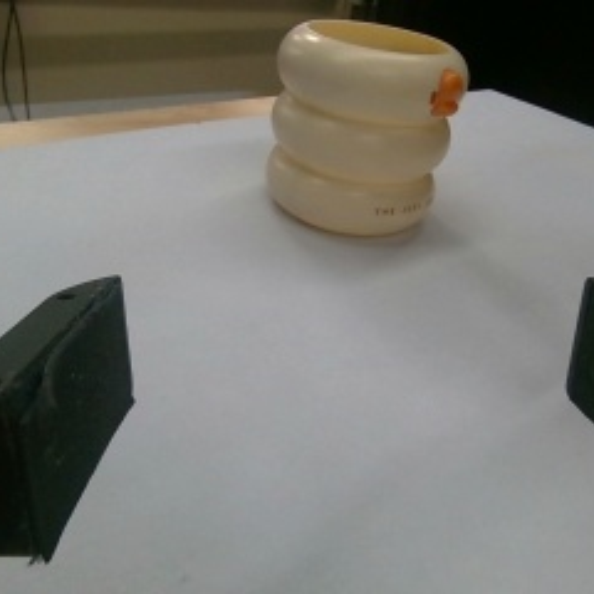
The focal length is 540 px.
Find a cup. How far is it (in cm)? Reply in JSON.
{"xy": [372, 77], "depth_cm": 25.5}
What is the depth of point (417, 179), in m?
0.30
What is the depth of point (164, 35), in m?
1.45
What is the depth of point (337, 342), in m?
0.23
